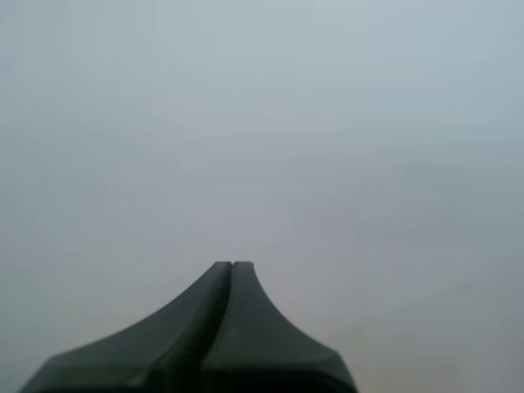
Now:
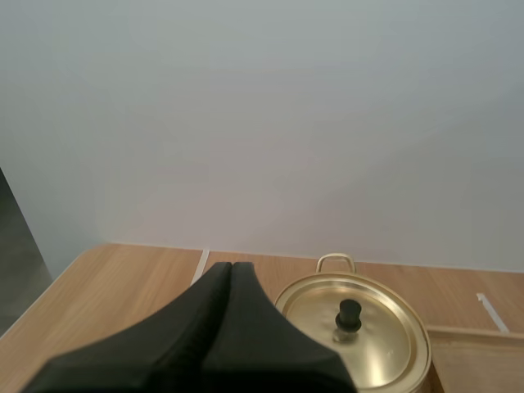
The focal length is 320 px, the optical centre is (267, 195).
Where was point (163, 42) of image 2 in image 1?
[132, 232]
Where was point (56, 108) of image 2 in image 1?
[23, 280]
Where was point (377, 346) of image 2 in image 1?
out of view
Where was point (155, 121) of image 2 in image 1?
[125, 292]
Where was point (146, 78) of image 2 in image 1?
[116, 258]
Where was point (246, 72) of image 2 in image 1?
[214, 257]
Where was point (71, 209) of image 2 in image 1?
[36, 361]
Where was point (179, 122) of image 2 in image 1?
[149, 293]
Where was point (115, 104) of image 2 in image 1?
[85, 278]
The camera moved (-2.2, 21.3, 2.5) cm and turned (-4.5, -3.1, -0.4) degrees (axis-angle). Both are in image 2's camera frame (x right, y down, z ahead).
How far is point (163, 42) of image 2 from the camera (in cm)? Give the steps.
Same point in image 1: (132, 232)
Lens distortion: small
Without the rotation = (132, 232) rotated by (4.5, 3.1, 0.4) degrees = (153, 205)
Parallax in y = 205 - 42 = 163 px
Pixels from centre = 205 - 195 = 10 px
Depth = (focal length * move down - pixels from centre * move ahead) / parallax = (320 * 21.3 - 10 * 2.5) / 163 = (6816 - 25) / 163 = 6791 / 163 = 41.7 cm
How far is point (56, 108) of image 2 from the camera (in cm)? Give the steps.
Same point in image 1: (23, 280)
Lens distortion: small
Without the rotation = (23, 280) rotated by (4.5, 3.1, 0.4) degrees = (53, 249)
Parallax in y = 249 - 108 = 141 px
Pixels from centre = 249 - 195 = 54 px
Depth = (focal length * move down - pixels from centre * move ahead) / parallax = (320 * 21.3 - 54 * 2.5) / 141 = (6816 - 135) / 141 = 6681 / 141 = 47.4 cm
